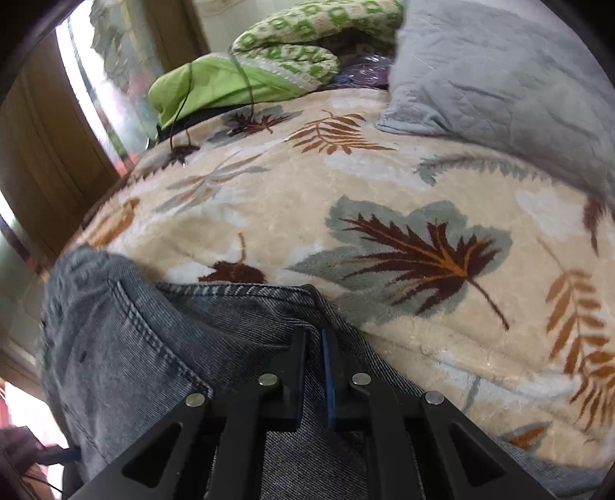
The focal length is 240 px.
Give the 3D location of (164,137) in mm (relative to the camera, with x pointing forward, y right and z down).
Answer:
(375, -315, -286)

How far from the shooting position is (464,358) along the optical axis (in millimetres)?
98

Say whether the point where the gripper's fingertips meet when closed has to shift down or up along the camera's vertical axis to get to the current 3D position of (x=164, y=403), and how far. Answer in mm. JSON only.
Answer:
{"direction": "down", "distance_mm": 32}

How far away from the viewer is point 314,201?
198mm

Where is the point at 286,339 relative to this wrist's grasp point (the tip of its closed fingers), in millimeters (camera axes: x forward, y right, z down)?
(-18, -13, -3)

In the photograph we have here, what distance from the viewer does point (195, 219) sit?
196 mm

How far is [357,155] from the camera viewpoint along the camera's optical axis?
0.783 ft

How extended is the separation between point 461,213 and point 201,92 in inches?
19.64

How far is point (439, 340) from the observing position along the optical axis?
10.5 centimetres

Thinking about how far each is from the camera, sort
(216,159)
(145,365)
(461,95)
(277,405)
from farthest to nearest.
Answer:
(216,159)
(461,95)
(145,365)
(277,405)

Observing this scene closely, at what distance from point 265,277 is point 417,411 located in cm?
11.8

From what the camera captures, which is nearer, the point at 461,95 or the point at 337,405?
the point at 337,405

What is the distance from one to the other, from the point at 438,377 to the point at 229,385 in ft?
0.34

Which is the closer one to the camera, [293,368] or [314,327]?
[293,368]

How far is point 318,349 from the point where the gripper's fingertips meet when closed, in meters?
0.02

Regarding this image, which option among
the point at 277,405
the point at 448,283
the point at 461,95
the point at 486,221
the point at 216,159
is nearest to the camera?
the point at 277,405

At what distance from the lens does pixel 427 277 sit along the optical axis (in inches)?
5.42

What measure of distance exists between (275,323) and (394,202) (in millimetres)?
139

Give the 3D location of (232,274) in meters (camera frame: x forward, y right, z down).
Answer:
(0.158, -0.055, 0.002)

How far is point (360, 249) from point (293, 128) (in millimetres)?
273

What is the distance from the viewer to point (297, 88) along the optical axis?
0.35 m

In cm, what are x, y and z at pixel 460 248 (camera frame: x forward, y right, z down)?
(14.6, 10.7, -1.6)

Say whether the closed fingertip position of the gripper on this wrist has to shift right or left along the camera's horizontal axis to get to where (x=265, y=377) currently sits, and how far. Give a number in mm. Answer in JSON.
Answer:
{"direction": "left", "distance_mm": 17}

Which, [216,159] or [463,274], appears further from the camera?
[216,159]

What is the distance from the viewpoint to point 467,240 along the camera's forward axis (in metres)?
0.15

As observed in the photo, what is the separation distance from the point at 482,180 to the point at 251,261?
9.48 inches

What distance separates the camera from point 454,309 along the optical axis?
0.395 ft
